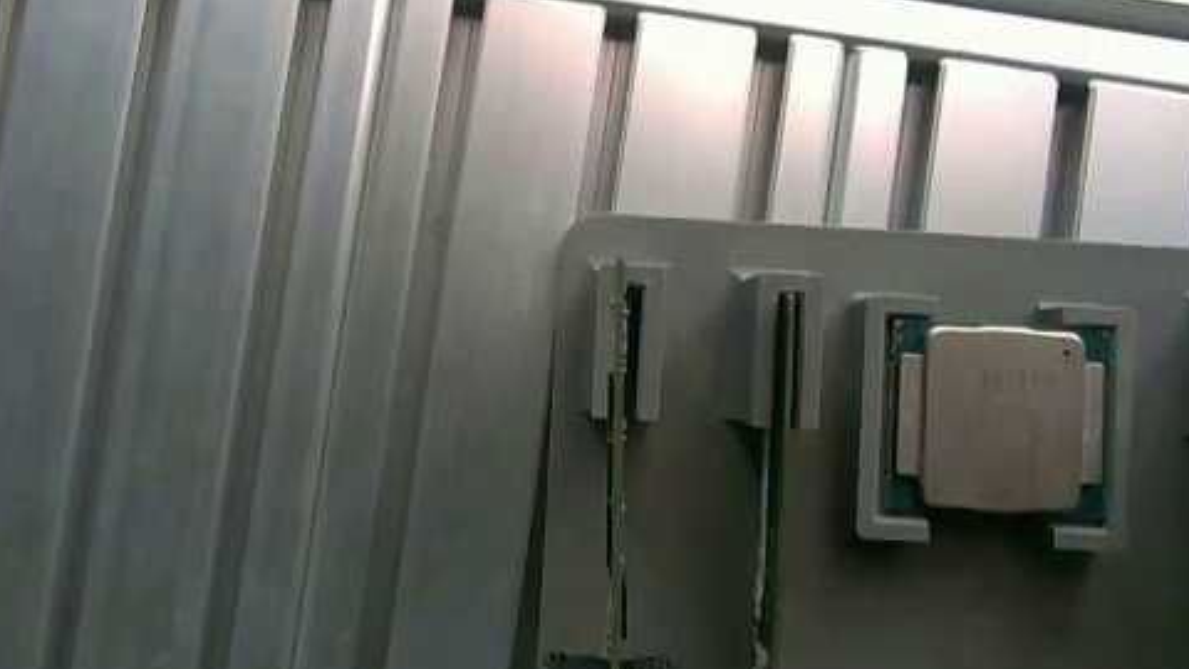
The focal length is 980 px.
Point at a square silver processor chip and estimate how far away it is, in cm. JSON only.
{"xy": [1004, 385], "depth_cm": 22.6}
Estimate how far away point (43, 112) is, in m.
0.253
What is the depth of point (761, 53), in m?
0.258
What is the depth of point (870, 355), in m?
0.230
